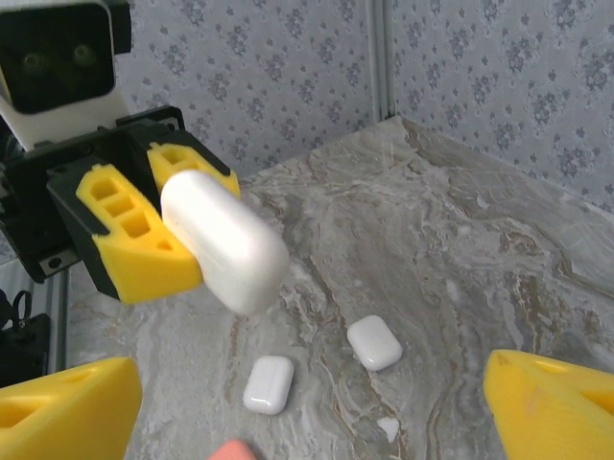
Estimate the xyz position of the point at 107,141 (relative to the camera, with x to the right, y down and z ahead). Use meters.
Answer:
(-0.097, -0.043, 0.179)

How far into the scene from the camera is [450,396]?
1.160ft

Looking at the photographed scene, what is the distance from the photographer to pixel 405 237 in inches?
20.83

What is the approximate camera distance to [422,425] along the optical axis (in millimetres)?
339

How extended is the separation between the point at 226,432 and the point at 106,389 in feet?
1.082

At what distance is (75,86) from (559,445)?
206 millimetres

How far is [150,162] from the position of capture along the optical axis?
0.172 m

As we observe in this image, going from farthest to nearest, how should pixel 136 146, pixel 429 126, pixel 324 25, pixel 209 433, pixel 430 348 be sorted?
pixel 429 126
pixel 324 25
pixel 430 348
pixel 209 433
pixel 136 146

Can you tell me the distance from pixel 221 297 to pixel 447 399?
297 mm

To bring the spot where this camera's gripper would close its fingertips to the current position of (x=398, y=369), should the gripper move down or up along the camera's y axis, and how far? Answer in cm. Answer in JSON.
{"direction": "down", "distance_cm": 10.8}

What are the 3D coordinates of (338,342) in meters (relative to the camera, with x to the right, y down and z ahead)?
(0.033, 0.126, 0.419)

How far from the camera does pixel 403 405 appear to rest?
1.162ft

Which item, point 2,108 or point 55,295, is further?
point 55,295

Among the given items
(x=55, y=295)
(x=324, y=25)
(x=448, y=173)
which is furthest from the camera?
(x=324, y=25)

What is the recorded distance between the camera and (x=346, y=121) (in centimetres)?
86.3

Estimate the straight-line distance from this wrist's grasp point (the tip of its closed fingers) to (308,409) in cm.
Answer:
30.9

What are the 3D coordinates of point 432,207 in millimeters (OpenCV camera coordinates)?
(188, -35, 568)

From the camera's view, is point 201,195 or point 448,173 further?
point 448,173

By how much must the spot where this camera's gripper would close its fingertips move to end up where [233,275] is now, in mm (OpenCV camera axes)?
(-27, -20, 38)

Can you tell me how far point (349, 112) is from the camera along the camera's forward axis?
855mm

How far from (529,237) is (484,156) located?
21.0 cm

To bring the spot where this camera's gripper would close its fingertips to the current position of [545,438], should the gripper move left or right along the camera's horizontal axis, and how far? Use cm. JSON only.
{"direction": "right", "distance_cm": 4.5}

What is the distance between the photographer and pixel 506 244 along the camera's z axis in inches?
19.08

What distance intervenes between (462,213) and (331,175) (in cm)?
24.4

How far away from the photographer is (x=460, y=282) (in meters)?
0.453

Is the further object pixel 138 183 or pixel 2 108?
pixel 138 183

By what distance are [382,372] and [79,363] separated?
14.51 inches
